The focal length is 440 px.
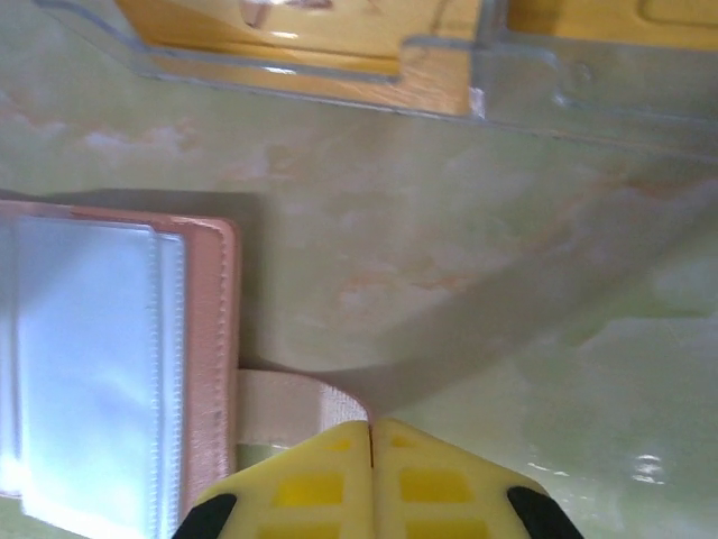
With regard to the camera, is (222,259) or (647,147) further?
(222,259)

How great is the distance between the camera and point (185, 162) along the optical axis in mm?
125

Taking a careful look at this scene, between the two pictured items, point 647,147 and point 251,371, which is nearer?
point 647,147

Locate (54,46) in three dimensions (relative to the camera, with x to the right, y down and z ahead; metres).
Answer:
(-0.096, -0.069, 0.134)

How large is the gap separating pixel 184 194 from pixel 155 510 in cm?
9.4

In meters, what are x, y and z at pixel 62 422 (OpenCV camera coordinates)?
(-0.095, 0.048, 0.137)

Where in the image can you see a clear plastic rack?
(583, 94)

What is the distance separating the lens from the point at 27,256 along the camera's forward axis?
0.14 meters

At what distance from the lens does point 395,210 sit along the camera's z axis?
0.11m

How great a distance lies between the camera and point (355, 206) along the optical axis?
112 millimetres

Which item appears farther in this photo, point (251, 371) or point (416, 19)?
point (251, 371)

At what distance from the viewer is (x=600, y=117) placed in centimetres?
9.4

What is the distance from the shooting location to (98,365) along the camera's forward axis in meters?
0.13

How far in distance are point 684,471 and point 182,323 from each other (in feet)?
0.42

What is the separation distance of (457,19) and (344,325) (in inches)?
2.90

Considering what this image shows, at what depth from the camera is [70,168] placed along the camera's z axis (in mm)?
137

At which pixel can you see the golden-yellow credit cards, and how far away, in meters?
(282, 34), 0.095 meters

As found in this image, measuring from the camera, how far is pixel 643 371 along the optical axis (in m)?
0.10

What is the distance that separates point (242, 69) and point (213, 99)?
0.049 ft
